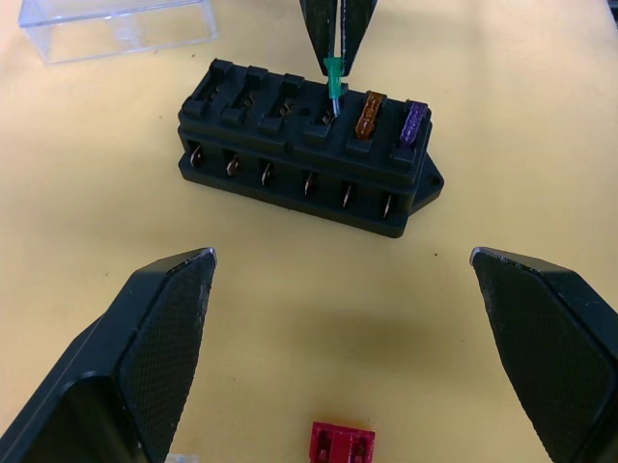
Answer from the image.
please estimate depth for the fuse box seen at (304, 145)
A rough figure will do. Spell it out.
thirteen centimetres

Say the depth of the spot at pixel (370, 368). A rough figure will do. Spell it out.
twelve centimetres

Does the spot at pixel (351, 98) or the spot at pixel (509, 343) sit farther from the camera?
the spot at pixel (351, 98)

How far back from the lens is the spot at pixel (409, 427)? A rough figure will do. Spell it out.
eleven centimetres

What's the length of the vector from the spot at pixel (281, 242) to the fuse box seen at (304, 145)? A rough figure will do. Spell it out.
four centimetres

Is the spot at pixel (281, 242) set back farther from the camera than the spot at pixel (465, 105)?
no

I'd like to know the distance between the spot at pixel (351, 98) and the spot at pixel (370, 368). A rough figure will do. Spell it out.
nine centimetres

